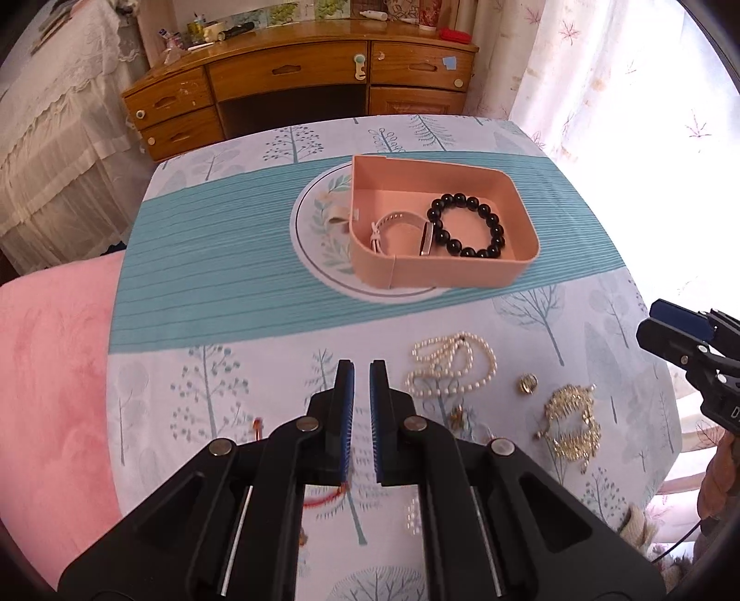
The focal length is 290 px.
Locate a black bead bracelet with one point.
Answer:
[467, 224]

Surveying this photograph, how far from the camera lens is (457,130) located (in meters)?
0.400

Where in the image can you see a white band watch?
[397, 230]

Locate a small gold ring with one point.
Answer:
[527, 383]

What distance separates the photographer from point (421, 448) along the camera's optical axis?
6.4 cm

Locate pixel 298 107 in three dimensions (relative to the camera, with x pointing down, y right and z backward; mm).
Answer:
(-602, -210, -776)

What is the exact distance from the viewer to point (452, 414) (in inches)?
7.95

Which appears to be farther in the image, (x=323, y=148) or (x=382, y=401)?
(x=323, y=148)

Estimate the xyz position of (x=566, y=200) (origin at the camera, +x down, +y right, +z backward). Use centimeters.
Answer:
(-13.6, 30.7, -33.3)

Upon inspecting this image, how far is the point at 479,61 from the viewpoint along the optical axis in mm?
635

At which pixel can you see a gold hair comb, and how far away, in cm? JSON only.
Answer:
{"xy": [571, 427], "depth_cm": 18.9}

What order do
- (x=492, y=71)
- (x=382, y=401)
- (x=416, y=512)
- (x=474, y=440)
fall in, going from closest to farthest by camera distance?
(x=382, y=401), (x=416, y=512), (x=474, y=440), (x=492, y=71)

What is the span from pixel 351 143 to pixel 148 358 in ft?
1.208

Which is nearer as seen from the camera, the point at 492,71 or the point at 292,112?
the point at 492,71

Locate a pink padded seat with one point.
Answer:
[50,370]

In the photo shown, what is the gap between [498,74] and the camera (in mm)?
566

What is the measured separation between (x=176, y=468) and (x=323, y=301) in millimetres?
206

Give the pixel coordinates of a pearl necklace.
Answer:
(451,364)

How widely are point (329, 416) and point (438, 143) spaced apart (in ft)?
1.349

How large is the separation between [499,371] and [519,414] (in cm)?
4.4

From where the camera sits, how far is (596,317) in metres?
0.242

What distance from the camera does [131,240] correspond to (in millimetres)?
282

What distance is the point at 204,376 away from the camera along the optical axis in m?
0.212
